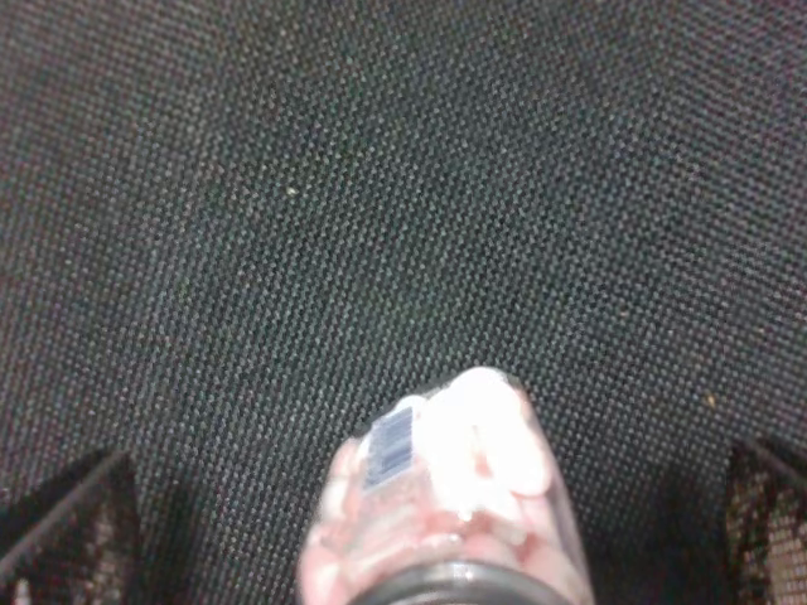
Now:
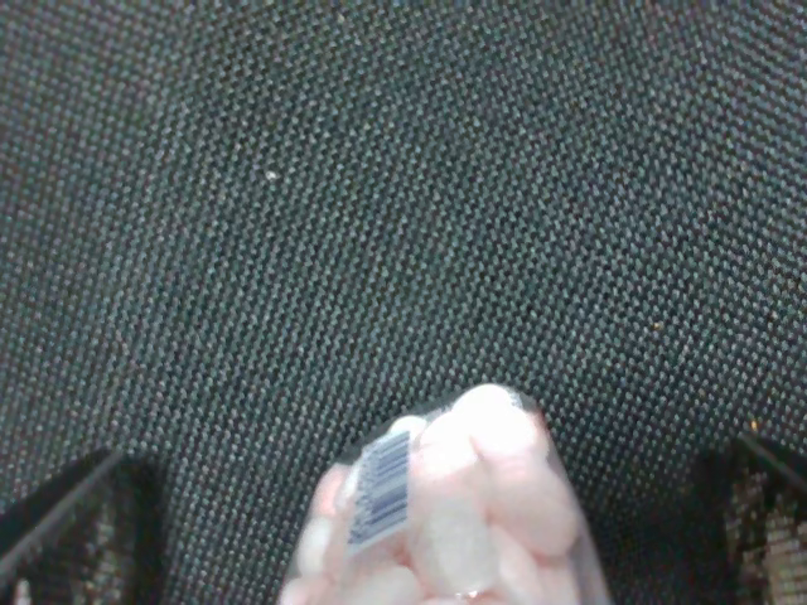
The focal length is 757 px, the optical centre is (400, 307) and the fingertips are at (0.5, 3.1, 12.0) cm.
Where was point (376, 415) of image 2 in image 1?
[383, 397]
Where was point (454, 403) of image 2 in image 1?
[450, 383]
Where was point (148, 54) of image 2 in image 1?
[187, 92]
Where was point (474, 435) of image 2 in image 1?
[469, 408]
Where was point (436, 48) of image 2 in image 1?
[429, 83]
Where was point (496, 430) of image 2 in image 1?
[487, 404]
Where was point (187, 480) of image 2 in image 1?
[219, 457]
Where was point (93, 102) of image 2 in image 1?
[141, 132]
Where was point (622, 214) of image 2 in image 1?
[590, 220]
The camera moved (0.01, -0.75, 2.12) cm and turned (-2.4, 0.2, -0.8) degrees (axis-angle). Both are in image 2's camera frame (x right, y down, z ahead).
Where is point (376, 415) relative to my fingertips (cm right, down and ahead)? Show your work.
Match in image 1: (383, 397)
Lens distortion: small
Corrected for the turn = (383, 397) rotated by (2.4, -0.2, 0.8) degrees = (379, 365)
Parallax in y = 365 - 415 = -50 px
Pixels from centre = 365 - 307 = 58 px
Depth = (focal length * move down - pixels from centre * move ahead) / parallax = (757 * (-0.75) - 58 * 2.12) / (-50) = (-567.75 - 122.96) / (-50) = -690.71 / (-50) = 13.8 cm
Right of the camera = (x - centre x) * depth / focal length = (376 - 400) * 13.8 / 757 = -0.4 cm
Down from the camera = (y - centre y) * depth / focal length = (415 - 307) * 13.8 / 757 = 2.0 cm
From the fingertips = (right, down, depth) - fingertips = (-0.4, 2.0, 13.8) - (0.5, 3.1, 12.0) = (-0.9, -1.1, 1.8) cm
Between the fingers? no
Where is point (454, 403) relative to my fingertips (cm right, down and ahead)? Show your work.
Match in image 1: (450, 383)
Lens distortion: small
Corrected for the turn = (450, 383) rotated by (2.4, -0.2, 0.8) degrees = (446, 352)
Parallax in y = 352 - 403 = -51 px
Pixels from centre = 352 - 307 = 45 px
Depth = (focal length * move down - pixels from centre * move ahead) / parallax = (757 * (-0.75) - 45 * 2.12) / (-51) = (-567.75 - 95.4) / (-51) = -663.15 / (-51) = 13.0 cm
Right of the camera = (x - centre x) * depth / focal length = (454 - 400) * 13.0 / 757 = 0.9 cm
Down from the camera = (y - centre y) * depth / focal length = (403 - 307) * 13.0 / 757 = 1.6 cm
From the fingertips = (right, down, depth) - fingertips = (0.9, 1.6, 13.0) - (0.5, 3.1, 12.0) = (0.4, -1.5, 1.0) cm
Between the fingers? maybe
